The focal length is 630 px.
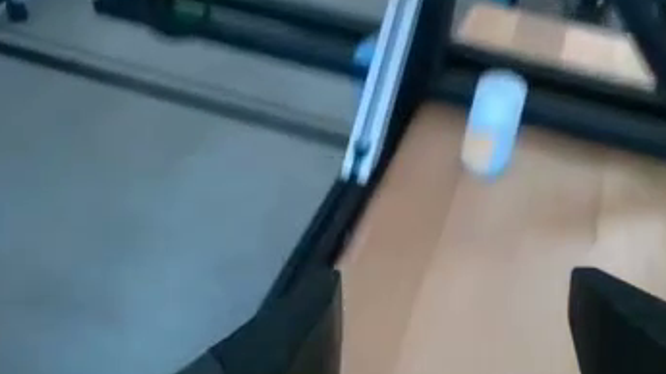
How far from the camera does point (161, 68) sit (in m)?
1.92

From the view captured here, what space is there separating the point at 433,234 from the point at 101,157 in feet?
4.57

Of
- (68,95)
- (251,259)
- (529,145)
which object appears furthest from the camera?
(68,95)

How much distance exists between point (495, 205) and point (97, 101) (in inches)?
62.86

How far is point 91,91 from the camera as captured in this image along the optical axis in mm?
1827

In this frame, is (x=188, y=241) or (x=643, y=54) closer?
(x=643, y=54)

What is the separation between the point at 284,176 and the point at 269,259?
272 mm

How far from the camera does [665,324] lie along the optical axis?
0.08m

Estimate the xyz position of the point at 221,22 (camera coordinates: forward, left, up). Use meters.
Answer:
(0.529, 0.089, 0.135)

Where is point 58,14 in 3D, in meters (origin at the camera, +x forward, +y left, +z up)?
(2.140, 0.872, 0.556)

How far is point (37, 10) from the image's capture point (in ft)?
7.08

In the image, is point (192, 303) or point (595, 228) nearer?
point (595, 228)

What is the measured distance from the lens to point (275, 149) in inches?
65.30

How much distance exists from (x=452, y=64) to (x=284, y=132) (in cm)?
123.6

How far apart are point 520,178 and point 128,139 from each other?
1408 mm

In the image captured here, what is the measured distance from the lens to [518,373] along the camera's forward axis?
0.31 m

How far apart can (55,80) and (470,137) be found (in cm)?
170.5

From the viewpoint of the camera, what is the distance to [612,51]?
1.787 ft

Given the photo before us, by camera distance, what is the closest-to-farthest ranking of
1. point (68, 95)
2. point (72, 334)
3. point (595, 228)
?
1. point (595, 228)
2. point (72, 334)
3. point (68, 95)

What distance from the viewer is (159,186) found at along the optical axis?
5.061 ft

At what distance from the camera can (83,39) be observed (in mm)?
2032

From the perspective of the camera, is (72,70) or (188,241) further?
(72,70)

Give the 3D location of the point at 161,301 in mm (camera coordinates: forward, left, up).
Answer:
(1296, 337, -229)
